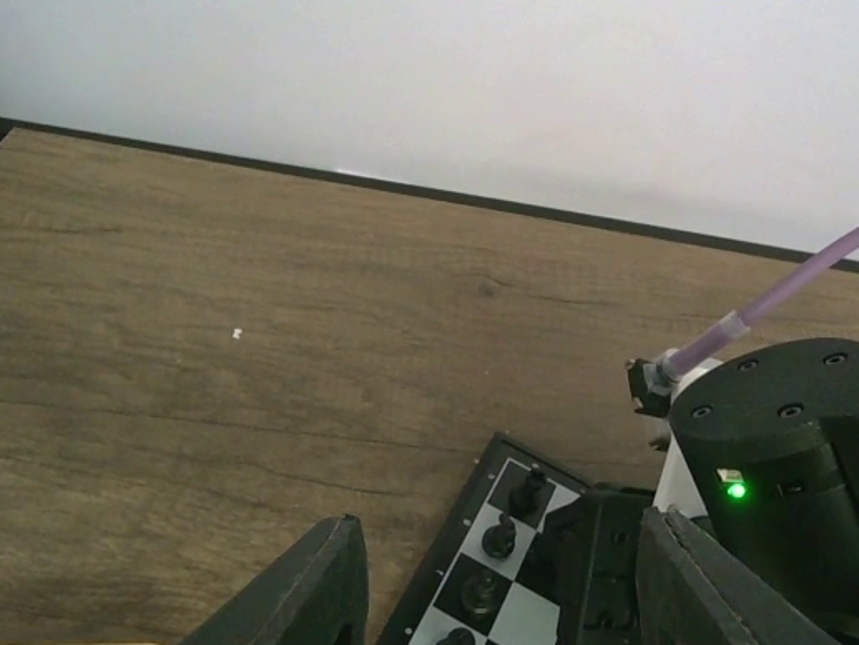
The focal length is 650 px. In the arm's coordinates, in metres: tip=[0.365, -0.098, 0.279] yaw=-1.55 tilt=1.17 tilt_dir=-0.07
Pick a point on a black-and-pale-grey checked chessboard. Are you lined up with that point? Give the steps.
Black-and-pale-grey checked chessboard: at (514, 635)
Spot straight below the gripper: below the image
Gap right in the image ≈ 0.058 m
Gap up in the image ≈ 0.058 m
Image right, in the arm's axes = (cos(yaw), sin(yaw)) = (cos(-1.55), sin(-1.55)) = (0.021, -1.000)
Image up, in the arm's axes = (-sin(yaw), cos(yaw)) = (1.000, 0.021)
Move = gap right × image right + gap up × image up = 0.058 × (0.021, -1.000) + 0.058 × (1.000, 0.021) = (0.059, -0.057) m
Target = tip + move = (0.365, -0.098) + (0.059, -0.057) = (0.424, -0.155) m
Length of the move = √(0.059² + (-0.057)²) = 0.082 m
Lined up (within 0.02 m)? 0.082 ≥ 0.02, so no
